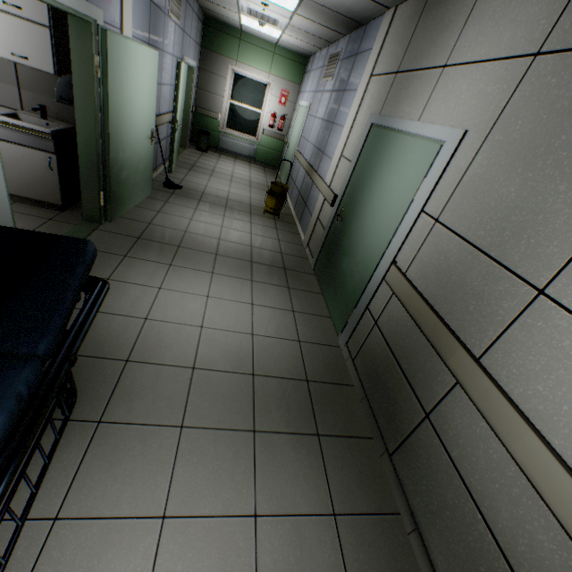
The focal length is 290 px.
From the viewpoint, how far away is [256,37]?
26.5 feet

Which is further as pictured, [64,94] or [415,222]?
[64,94]

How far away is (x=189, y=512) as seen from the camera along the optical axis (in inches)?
62.0

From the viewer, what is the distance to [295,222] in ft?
20.1

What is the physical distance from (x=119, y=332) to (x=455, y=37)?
3.66 meters

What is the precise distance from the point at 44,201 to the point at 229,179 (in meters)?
4.44

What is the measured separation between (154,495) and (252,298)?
82.1 inches

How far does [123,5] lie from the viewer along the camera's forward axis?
10.3ft

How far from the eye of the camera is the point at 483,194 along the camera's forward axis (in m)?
1.76

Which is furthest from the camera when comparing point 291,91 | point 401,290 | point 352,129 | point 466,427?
point 291,91

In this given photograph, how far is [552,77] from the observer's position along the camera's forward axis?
1.49 meters

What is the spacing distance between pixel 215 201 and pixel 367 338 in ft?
14.2

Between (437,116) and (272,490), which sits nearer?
(272,490)

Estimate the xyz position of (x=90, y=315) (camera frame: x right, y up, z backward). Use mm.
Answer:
(-1133, -169, -1659)

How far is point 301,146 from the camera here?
7.06 meters

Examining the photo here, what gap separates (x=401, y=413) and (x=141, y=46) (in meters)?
4.83

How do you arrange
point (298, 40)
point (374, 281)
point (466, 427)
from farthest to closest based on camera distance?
point (298, 40), point (374, 281), point (466, 427)

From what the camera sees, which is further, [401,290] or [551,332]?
[401,290]

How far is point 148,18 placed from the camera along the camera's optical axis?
13.1 feet

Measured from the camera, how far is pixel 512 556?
1267mm

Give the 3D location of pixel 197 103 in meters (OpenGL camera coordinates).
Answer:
(-2.70, 5.61, -8.77)

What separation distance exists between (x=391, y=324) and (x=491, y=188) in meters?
1.19

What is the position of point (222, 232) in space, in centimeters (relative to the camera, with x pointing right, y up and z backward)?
(-102, 86, -463)
